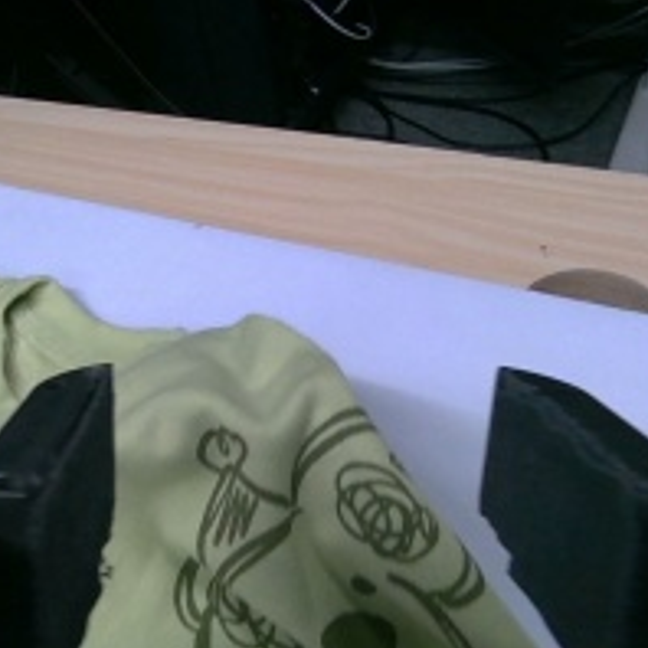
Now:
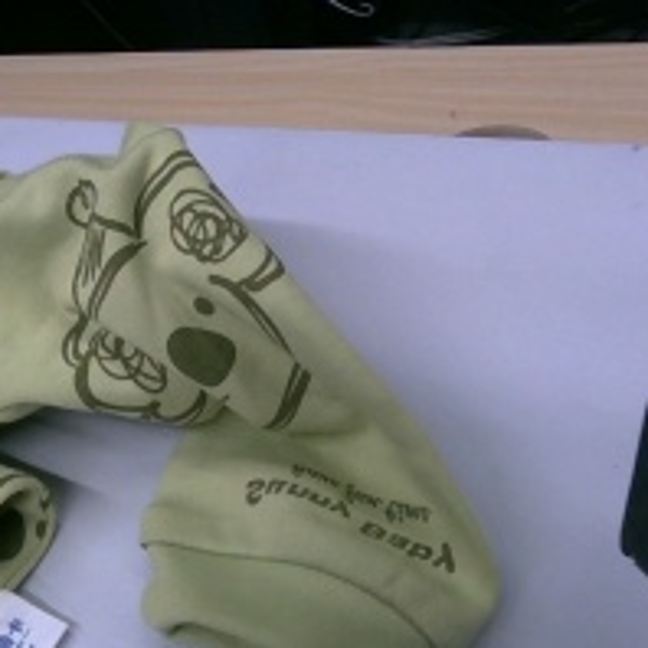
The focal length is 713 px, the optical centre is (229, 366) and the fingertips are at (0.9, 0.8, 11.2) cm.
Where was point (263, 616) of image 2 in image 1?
out of view
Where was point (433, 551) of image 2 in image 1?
out of view
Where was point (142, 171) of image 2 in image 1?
[302, 428]
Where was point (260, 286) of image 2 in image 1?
[458, 603]
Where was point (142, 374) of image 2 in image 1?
[273, 643]
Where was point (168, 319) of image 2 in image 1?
[326, 605]
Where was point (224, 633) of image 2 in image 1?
out of view
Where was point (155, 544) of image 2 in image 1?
out of view
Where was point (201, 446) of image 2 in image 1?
out of view
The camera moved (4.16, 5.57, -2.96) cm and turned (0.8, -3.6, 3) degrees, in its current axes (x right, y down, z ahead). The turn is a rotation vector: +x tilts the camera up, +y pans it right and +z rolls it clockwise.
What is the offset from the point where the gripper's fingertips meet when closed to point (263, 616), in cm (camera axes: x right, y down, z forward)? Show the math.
In image 1: out of view, so can't triangulate
Depth by eye ≈ 14.2 cm
Right of the camera = (x - centre x) * depth / focal length = (263 - 229) * 14.2 / 713 = 0.7 cm
Down from the camera = (y - centre y) * depth / focal length = (616 - 366) * 14.2 / 713 = 5.0 cm
Offset = (right, down, depth) - fingertips = (0.7, 5.0, 14.2) - (0.9, 0.8, 11.2) = (-0.2, 4.2, 3.0) cm
If I closed now, would that point be between the fingertips? no
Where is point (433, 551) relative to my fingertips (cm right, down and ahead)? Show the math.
In image 1: out of view, so can't triangulate
Depth by eye ≈ 14.8 cm
Right of the camera = (x - centre x) * depth / focal length = (433 - 229) * 14.8 / 713 = 4.2 cm
Down from the camera = (y - centre y) * depth / focal length = (551 - 366) * 14.8 / 713 = 3.8 cm
Offset = (right, down, depth) - fingertips = (4.2, 3.8, 14.8) - (0.9, 0.8, 11.2) = (3.3, 3.0, 3.6) cm
If I closed now, would that point be between the fingertips? no
